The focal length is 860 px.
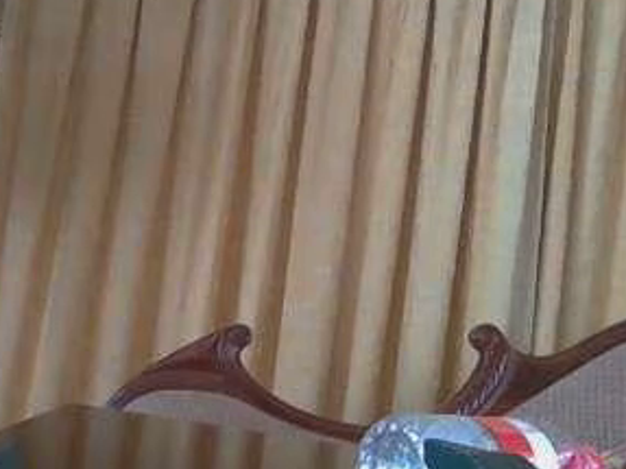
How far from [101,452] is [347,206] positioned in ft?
6.461

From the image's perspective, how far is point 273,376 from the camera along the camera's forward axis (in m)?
2.484

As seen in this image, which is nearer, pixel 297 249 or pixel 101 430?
pixel 101 430

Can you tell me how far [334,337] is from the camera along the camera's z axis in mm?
2493

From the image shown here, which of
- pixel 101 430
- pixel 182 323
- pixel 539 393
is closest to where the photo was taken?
pixel 101 430

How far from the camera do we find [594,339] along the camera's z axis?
2.020m

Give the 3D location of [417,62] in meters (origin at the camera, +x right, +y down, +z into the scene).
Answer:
(0.293, -0.498, 2.569)

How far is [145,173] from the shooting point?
250.5cm

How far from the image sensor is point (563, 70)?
2597 millimetres

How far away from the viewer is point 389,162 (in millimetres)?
2527

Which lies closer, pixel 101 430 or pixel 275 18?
pixel 101 430

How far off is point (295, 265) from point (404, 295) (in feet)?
1.056

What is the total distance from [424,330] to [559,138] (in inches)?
26.47

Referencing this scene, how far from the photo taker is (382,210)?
251.2 cm

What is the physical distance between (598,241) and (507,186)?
325 mm

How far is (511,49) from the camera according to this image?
2556 mm

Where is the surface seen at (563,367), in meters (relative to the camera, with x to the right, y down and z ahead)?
(0.542, 0.293, 1.979)

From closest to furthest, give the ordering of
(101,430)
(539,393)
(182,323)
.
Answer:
(101,430), (539,393), (182,323)

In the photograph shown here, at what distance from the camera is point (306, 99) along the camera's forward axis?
8.431 feet

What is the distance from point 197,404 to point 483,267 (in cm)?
97.7

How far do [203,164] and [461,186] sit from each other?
0.733 m

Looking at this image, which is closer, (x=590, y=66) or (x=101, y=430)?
(x=101, y=430)

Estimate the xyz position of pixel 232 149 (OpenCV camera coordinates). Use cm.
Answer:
(-24.0, -24.9, 251.7)
